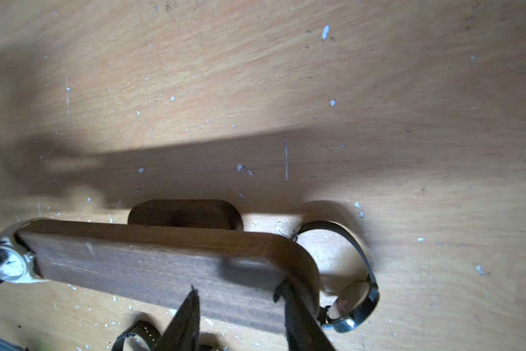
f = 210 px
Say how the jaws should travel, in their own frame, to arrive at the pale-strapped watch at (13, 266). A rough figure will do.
Left: 19 cm / down: 5 cm / forward: 6 cm.
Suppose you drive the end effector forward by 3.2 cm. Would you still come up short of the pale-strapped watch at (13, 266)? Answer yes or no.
Yes.
